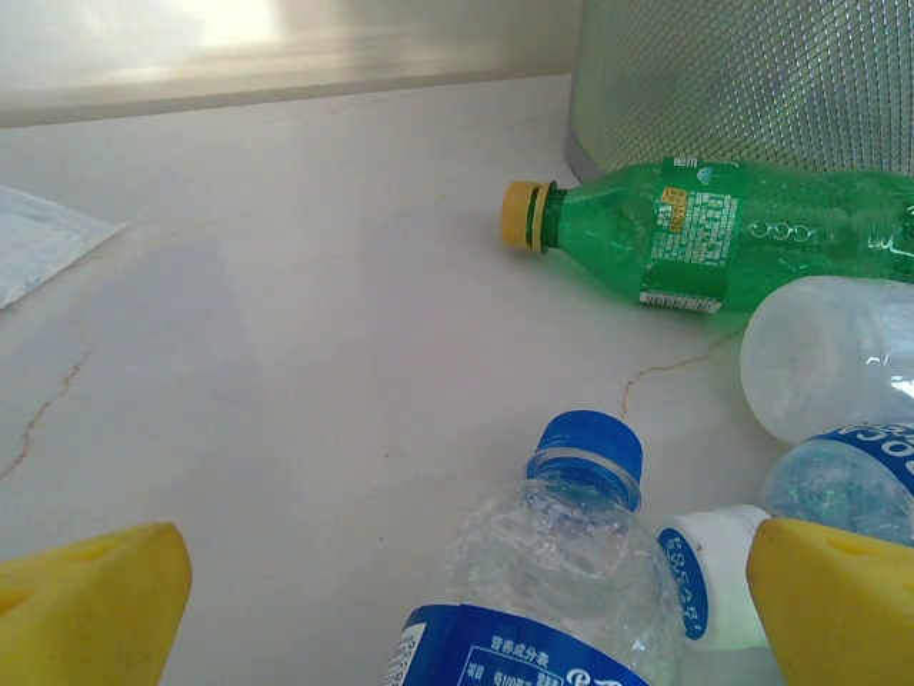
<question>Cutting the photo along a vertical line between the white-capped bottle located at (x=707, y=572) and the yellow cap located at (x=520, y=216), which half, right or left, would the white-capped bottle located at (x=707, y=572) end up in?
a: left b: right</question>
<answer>b</answer>
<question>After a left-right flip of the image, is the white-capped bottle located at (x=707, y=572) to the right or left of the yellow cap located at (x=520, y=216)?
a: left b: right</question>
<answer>a</answer>
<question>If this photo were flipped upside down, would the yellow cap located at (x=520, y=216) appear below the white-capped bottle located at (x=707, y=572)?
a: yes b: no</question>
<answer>a</answer>
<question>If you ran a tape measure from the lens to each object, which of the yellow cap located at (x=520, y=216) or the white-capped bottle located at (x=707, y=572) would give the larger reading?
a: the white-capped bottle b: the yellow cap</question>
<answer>b</answer>
